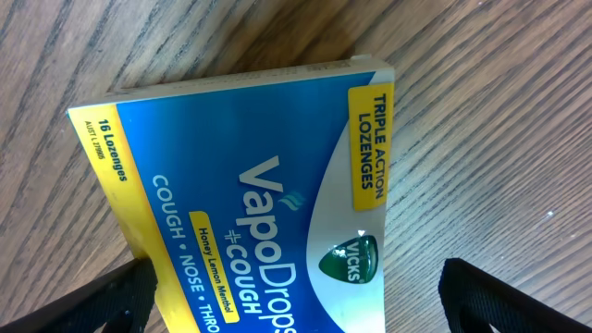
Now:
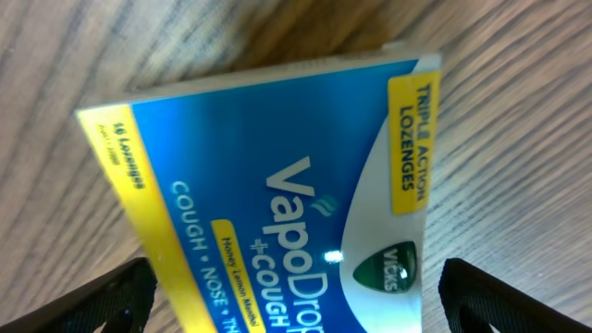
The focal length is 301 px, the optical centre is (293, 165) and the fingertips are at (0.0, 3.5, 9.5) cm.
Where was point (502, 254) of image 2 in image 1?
[466, 240]
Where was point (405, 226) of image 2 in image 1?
[365, 221]
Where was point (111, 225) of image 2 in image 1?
[95, 228]
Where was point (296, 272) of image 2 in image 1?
[267, 262]
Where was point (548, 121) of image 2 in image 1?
[495, 116]
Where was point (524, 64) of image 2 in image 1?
[469, 64]
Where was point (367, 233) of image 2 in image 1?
[331, 227]
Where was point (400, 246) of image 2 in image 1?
[362, 239]
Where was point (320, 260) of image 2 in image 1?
[288, 251]
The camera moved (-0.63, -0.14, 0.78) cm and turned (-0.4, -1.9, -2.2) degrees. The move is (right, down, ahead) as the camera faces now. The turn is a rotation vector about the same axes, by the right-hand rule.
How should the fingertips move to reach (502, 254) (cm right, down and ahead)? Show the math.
In image 1: (466, 240)
Lens distortion: small
Without the rotation = (466, 240) rotated by (0.4, 1.9, 2.2) degrees = (476, 246)
Disparity in x = 476 - 502 = -26 px
Pixels from centre = 476 - 293 = 183 px
Depth = (focal length · move right - pixels from centre · move ahead) / disparity = (301 · (-0.63) - 183 · 0.78) / (-26) = (-189.63 - 142.74) / (-26) = -332.37 / (-26) = 12.8 cm
Right of the camera ≈ 9.0 cm
Down from the camera ≈ 3.9 cm
Offset = (right, down, depth) - fingertips = (9.0, 3.9, 12.8) - (0.0, 3.5, 9.5) = (9.0, 0.4, 3.3) cm
Between the fingers? no
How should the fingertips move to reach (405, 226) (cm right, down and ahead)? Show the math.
In image 1: (365, 221)
Lens distortion: small
Without the rotation = (365, 221) rotated by (0.4, 1.9, 2.2) degrees = (373, 222)
Disparity in x = 373 - 405 = -32 px
Pixels from centre = 373 - 293 = 80 px
Depth = (focal length · move right - pixels from centre · move ahead) / disparity = (301 · (-0.63) - 80 · 0.78) / (-32) = (-189.63 - 62.4) / (-32) = -252.03 / (-32) = 7.9 cm
Right of the camera = (x - centre x) · depth / focal length = (405 - 293) · 7.9 / 301 = 2.9 cm
Down from the camera = (y - centre y) · depth / focal length = (226 - 165) · 7.9 / 301 = 1.6 cm
Offset = (right, down, depth) - fingertips = (2.9, 1.6, 7.9) - (0.0, 3.5, 9.5) = (2.9, -1.9, -1.6) cm
Between the fingers? no
